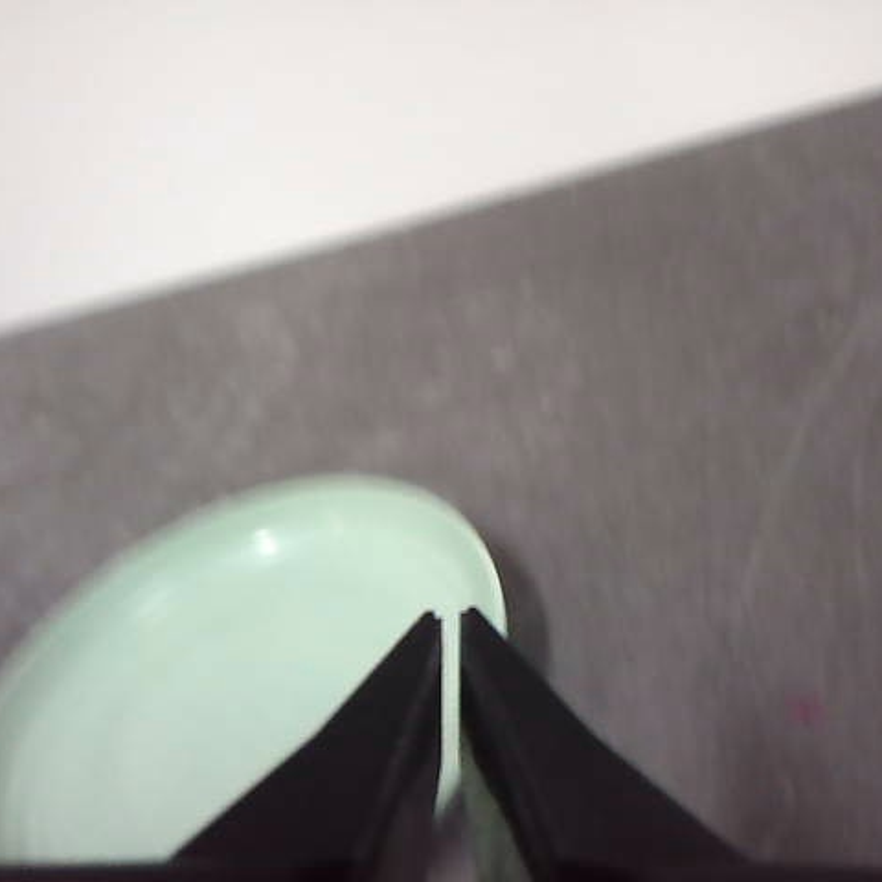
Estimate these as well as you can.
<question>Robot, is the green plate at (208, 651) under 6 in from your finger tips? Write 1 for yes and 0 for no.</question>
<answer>0</answer>
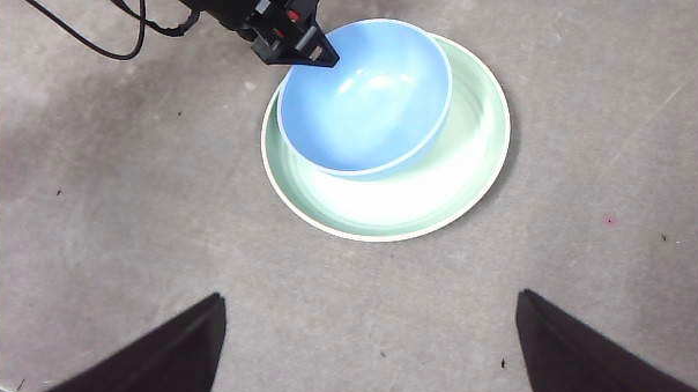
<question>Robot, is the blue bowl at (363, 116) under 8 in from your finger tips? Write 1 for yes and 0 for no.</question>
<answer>0</answer>
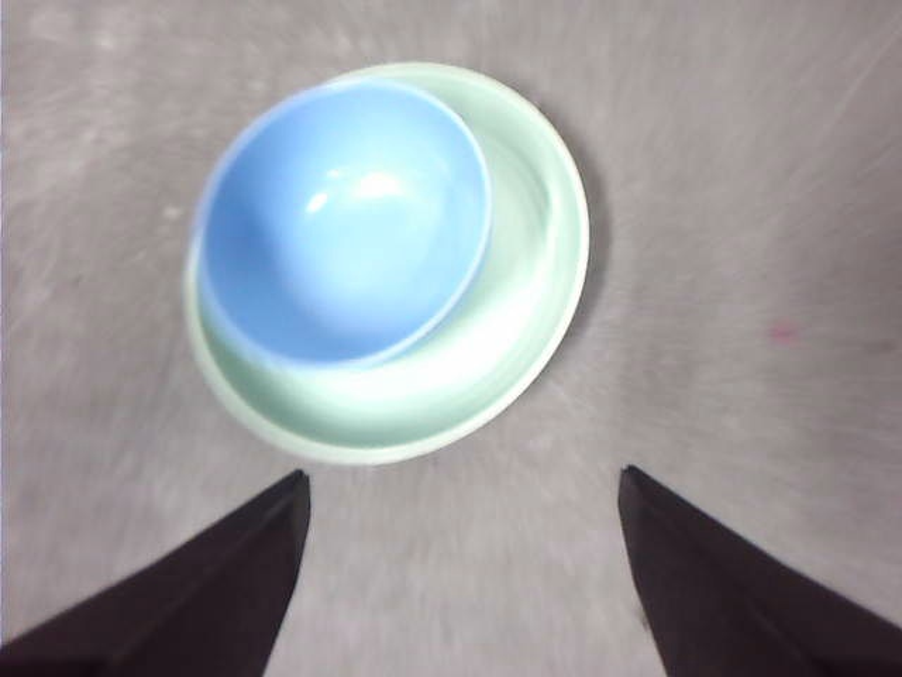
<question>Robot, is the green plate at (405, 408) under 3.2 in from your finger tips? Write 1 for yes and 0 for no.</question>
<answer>0</answer>
